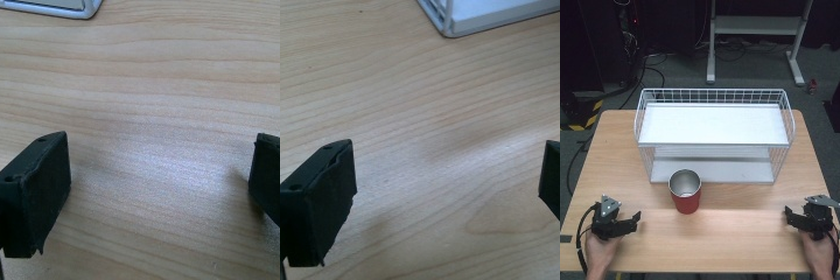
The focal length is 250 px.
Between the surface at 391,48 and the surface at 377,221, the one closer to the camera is the surface at 377,221.
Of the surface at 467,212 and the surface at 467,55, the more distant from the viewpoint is the surface at 467,55.
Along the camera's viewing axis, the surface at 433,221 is 5 inches out.
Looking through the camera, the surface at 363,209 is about 5 inches away.
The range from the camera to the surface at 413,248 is 5 inches.
